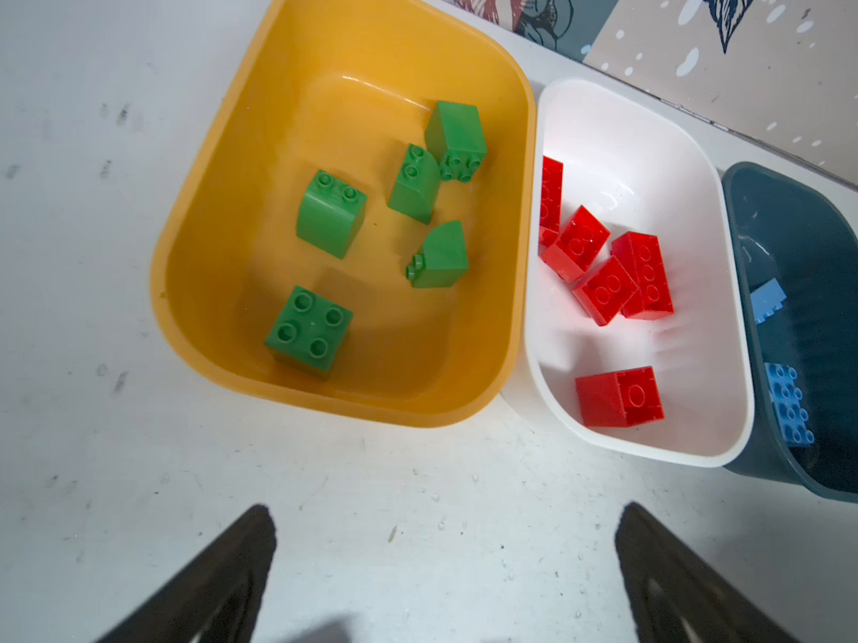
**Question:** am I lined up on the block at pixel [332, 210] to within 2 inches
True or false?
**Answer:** False

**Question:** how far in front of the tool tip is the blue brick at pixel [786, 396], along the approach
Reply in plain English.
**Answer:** Measured along the approach axis, the fingertips are short of the blue brick at pixel [786, 396] by 17 centimetres.

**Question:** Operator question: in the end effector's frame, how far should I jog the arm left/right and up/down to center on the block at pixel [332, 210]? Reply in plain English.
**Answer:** The sideways and vertical offset from the gripper's axis to the block at pixel [332, 210] is 6 centimetres to the left and 4 centimetres up.

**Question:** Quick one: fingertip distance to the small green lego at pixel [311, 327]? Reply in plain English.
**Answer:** The small green lego at pixel [311, 327] is located 12 centimetres from the end effector's fingertips.

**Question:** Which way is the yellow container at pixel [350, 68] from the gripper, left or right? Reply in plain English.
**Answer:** In this image, the yellow container at pixel [350, 68] sits on the gripper's left.

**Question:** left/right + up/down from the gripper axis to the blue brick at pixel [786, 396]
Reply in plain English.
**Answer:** In the gripper's own frame, pointing the fingers straight at the blue brick at pixel [786, 396] calls for a shift of 29 centimetres to the right and 10 centimetres down.

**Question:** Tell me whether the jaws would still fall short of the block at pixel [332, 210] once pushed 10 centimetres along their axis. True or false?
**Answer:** True

